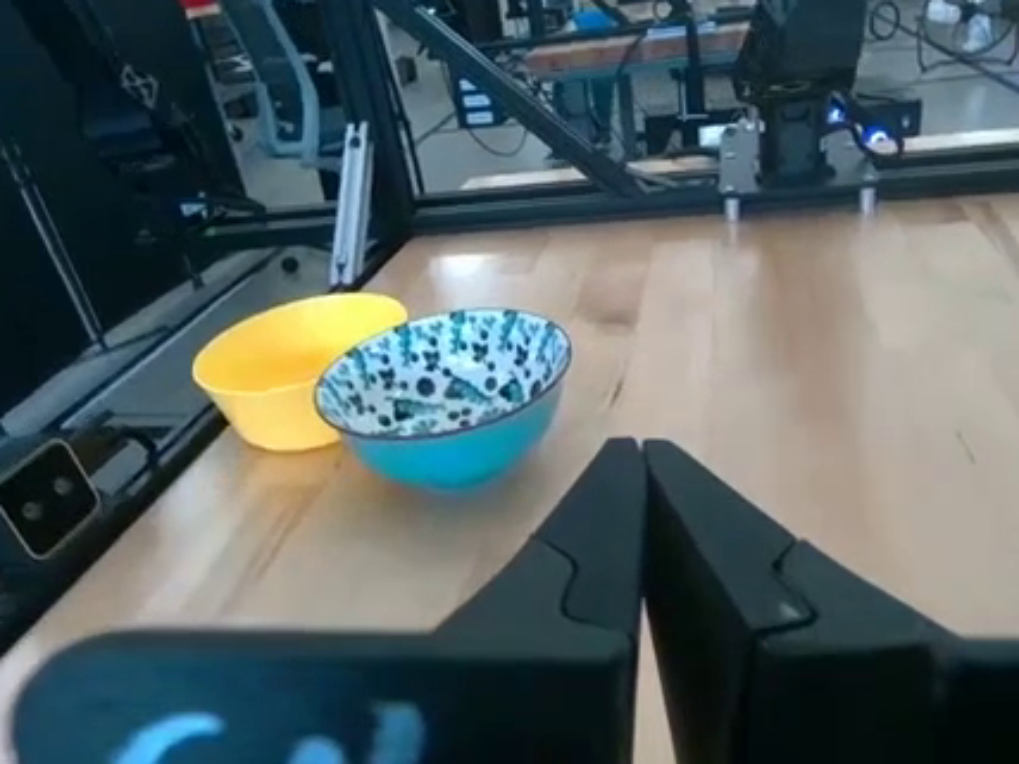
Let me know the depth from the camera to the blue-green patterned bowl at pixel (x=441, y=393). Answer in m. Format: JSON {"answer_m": 0.422}
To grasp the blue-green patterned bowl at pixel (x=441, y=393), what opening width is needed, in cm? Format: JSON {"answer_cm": 11.9}
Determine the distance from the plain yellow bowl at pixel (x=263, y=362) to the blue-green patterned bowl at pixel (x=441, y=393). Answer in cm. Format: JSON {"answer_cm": 12.8}
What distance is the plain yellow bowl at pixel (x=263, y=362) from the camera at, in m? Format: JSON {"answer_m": 0.471}
